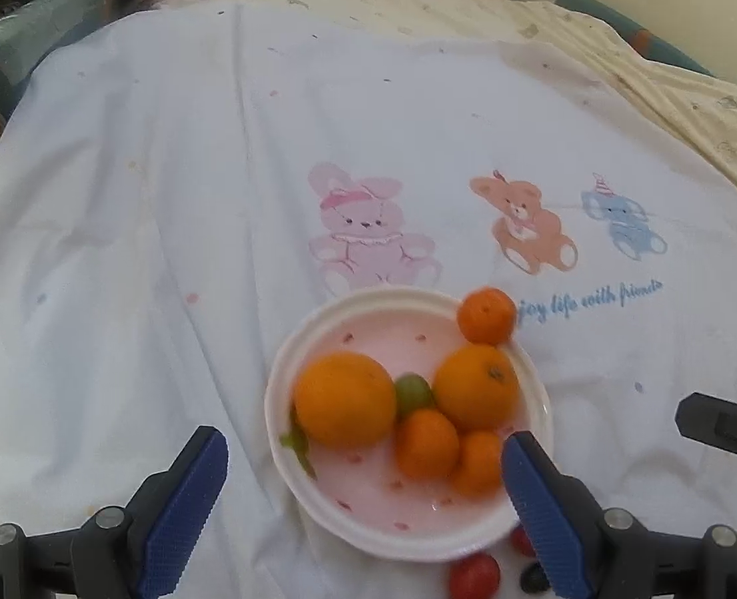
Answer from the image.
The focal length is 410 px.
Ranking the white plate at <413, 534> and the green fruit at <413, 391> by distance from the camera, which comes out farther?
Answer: The green fruit.
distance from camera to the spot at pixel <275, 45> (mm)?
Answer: 524 millimeters.
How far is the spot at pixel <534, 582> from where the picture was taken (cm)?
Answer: 20.5 centimeters.
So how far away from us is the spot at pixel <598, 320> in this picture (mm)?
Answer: 348 millimeters.
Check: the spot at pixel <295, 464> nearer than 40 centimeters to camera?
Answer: Yes.
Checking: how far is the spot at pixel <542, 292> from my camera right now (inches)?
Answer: 14.1 inches.
